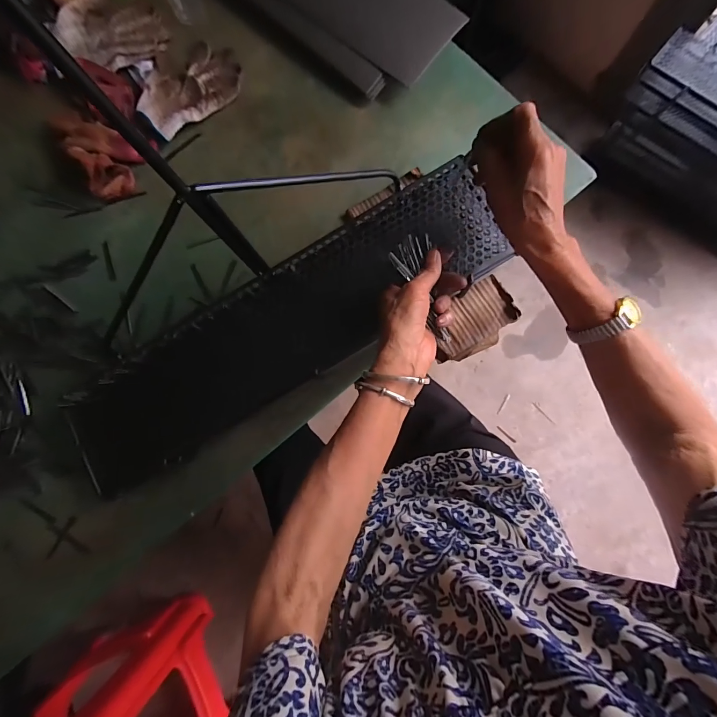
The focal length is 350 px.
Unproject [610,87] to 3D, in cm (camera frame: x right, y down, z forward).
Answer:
(78.2, -84.2, 108.1)

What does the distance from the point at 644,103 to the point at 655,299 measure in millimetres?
553

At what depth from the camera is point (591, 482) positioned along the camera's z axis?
39.50 inches

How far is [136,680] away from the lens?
0.79 metres

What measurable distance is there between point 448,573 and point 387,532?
12.9cm

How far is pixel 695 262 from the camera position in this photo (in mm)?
1148

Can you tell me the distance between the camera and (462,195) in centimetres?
44.0

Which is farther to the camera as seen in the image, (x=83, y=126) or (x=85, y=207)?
(x=85, y=207)

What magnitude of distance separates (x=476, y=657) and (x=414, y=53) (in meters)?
0.83

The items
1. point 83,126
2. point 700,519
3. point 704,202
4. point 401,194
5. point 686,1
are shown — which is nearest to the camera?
point 700,519

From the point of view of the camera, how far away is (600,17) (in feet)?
3.33

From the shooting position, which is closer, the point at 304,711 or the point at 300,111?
the point at 304,711

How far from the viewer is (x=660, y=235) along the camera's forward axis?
1104 mm

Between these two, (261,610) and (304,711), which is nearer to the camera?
(304,711)

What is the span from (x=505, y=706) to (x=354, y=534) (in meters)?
0.15

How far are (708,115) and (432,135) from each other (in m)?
0.78

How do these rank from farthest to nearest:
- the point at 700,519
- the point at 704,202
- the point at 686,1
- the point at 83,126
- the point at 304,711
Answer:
the point at 704,202, the point at 686,1, the point at 83,126, the point at 700,519, the point at 304,711

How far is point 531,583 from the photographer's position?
0.880ft

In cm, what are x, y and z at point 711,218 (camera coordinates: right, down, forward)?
(105.0, -41.7, 103.4)

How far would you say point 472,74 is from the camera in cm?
52.8

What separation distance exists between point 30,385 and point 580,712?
69.5 centimetres

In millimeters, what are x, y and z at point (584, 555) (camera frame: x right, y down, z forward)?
(649, 567, 1000)

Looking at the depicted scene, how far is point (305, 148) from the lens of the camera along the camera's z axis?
536mm
